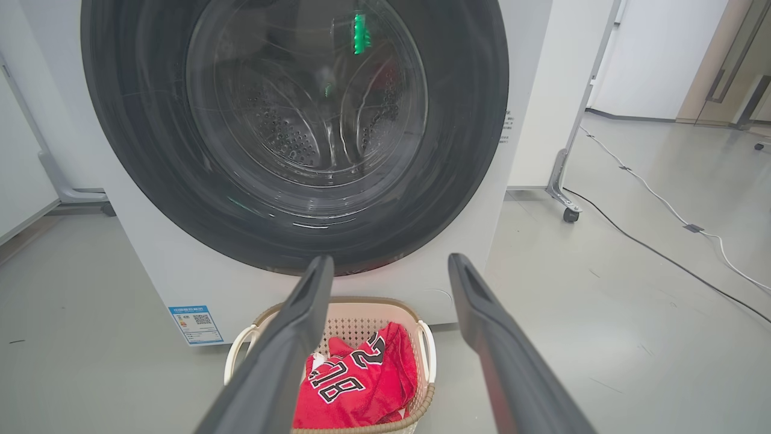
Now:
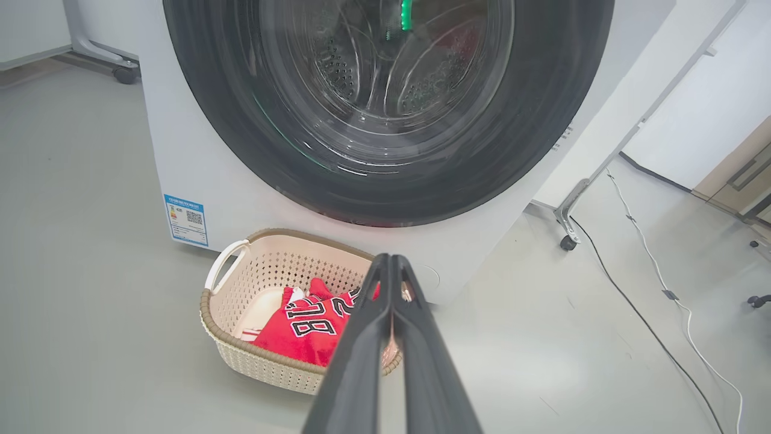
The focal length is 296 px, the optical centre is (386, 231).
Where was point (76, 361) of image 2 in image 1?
out of view
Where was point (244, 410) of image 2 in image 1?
out of view
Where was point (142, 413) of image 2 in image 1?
out of view
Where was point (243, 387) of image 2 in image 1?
out of view
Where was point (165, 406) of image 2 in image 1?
out of view
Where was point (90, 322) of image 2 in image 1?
out of view
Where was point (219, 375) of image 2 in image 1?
out of view
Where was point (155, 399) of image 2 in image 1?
out of view
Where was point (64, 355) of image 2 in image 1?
out of view
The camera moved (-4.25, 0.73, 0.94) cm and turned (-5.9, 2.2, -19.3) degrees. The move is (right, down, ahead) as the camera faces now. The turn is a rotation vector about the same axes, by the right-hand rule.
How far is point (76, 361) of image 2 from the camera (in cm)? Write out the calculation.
Match in image 1: out of view, so can't triangulate
Depth: about 34.1 cm
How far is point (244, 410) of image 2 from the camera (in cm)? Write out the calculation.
Match in image 1: out of view, so can't triangulate
Depth: about 40.8 cm
